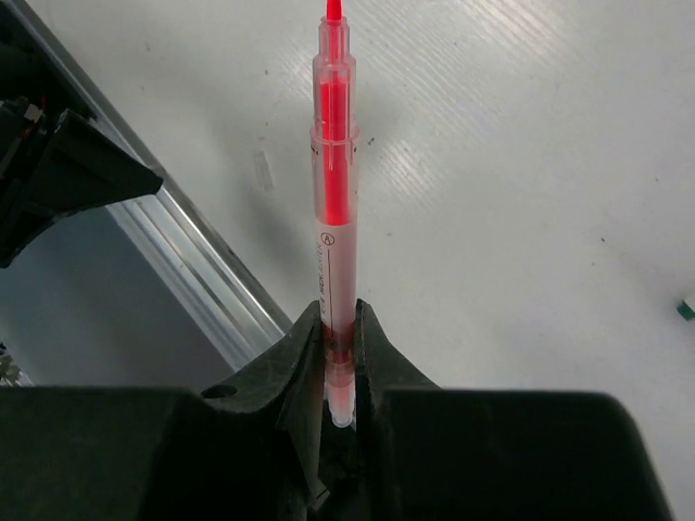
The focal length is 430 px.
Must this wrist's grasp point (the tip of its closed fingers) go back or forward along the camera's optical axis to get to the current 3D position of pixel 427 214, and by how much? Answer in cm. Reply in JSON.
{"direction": "forward", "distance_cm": 17.5}

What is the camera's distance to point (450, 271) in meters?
0.326

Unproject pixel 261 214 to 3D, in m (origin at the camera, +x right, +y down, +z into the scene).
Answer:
(-0.088, -0.041, 0.399)

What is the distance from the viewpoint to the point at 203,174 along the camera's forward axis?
42.2cm

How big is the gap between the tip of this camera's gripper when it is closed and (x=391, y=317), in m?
0.215

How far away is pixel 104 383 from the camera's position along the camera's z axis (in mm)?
599

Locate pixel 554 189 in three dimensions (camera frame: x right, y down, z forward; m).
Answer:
(0.131, -0.046, 0.280)

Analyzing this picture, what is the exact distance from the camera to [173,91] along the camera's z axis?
1.369 feet

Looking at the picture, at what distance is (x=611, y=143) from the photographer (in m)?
0.260

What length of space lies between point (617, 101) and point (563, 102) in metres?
0.030

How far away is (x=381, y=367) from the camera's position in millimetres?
89

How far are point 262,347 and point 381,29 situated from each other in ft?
1.009

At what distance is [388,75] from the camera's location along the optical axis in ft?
1.032

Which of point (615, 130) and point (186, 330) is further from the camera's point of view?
point (186, 330)

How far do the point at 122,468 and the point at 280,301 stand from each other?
38.6cm

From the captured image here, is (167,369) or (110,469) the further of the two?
(167,369)

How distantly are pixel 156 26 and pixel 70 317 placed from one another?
0.422 metres

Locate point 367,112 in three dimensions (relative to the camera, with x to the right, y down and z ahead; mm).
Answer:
(9, -113, 328)

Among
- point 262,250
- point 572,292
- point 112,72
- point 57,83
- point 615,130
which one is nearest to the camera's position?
point 615,130

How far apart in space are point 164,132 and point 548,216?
37.2cm

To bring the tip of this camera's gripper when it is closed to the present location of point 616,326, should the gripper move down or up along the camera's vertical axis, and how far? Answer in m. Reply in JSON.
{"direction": "down", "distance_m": 0.027}

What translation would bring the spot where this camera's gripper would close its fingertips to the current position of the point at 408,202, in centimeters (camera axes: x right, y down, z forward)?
(4.6, -6.2, 18.0)

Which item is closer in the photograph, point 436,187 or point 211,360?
point 436,187

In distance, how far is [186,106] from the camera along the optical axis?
0.413 metres

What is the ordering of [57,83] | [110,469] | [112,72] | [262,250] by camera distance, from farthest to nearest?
1. [57,83]
2. [112,72]
3. [262,250]
4. [110,469]

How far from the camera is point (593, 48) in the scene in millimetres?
253

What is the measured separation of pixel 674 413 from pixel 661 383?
21 millimetres
